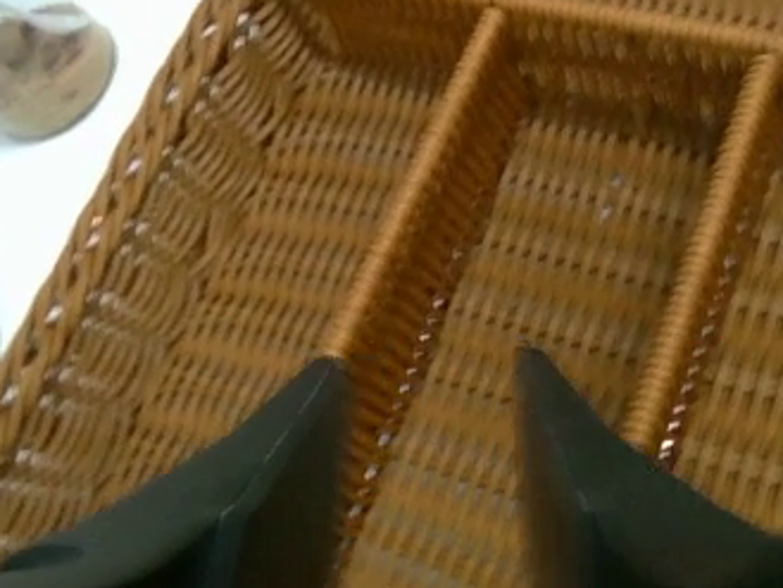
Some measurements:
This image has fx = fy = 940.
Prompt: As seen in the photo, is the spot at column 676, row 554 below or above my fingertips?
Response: below

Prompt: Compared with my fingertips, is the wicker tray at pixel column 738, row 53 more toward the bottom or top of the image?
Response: top

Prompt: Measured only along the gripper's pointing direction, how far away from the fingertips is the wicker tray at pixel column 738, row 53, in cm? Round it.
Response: 13 centimeters

